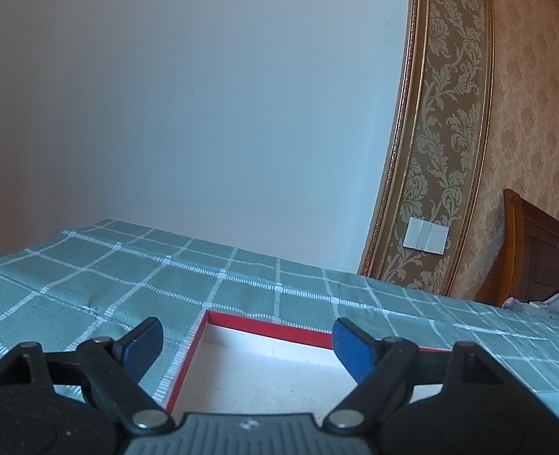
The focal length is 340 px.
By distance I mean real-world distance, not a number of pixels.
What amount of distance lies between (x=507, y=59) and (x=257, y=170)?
116.4 cm

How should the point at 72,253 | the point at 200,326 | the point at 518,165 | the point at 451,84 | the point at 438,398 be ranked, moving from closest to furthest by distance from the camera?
the point at 438,398 < the point at 200,326 < the point at 72,253 < the point at 451,84 < the point at 518,165

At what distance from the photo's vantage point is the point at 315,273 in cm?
65.2

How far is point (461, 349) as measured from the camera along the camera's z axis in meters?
0.089

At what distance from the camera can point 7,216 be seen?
0.703 meters

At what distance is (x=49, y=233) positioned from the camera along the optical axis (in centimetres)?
75.5

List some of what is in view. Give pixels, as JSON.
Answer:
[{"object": "wooden headboard", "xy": [550, 262]}]

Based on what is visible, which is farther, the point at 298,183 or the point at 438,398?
the point at 298,183

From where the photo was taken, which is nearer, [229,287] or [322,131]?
[229,287]

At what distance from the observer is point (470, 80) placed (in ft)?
3.005

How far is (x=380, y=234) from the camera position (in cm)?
90.8

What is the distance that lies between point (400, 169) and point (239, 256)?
1.737ft

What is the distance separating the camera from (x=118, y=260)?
18.18 inches

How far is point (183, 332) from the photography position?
12.85 inches

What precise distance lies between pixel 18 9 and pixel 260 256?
0.971m

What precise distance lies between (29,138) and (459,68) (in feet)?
4.255

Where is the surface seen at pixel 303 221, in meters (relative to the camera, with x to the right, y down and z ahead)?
(0.066, -0.017, 0.911)

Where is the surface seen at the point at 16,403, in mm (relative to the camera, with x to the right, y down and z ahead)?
(-56, 38, 48)
